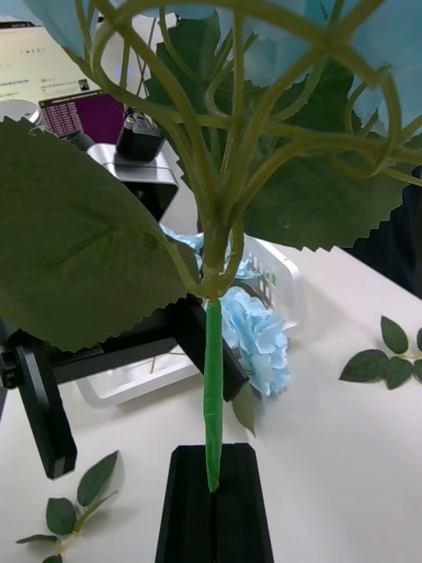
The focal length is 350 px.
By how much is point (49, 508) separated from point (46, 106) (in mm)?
1527

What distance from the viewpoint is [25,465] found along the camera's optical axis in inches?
18.57

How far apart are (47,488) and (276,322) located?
1.210 ft

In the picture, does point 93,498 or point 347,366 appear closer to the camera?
point 93,498

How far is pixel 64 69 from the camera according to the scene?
144.1cm

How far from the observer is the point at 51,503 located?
16.35 inches

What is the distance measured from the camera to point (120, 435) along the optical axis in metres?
0.482

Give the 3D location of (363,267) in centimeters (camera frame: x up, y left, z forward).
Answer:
(3.0, -31.9, 70.0)

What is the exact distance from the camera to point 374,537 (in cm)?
33.3

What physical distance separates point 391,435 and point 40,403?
0.416m

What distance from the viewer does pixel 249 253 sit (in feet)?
2.210

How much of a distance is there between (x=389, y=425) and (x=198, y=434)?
0.790ft

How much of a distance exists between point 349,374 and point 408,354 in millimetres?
92

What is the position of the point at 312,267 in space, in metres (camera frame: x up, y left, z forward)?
(0.032, -0.226, 0.736)

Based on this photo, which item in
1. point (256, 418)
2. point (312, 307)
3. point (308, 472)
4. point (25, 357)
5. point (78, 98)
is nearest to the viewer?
point (25, 357)

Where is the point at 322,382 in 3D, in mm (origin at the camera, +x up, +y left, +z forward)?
(-143, -166, 493)

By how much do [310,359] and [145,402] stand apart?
0.261m

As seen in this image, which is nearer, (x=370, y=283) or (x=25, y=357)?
(x=25, y=357)

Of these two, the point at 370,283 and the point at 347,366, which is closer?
the point at 347,366

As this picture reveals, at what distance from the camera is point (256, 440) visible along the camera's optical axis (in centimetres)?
43.9

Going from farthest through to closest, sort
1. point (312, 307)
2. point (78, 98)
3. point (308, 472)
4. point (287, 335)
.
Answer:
point (78, 98) → point (312, 307) → point (287, 335) → point (308, 472)

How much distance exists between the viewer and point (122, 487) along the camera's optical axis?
421mm

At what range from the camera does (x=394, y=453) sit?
0.393 m
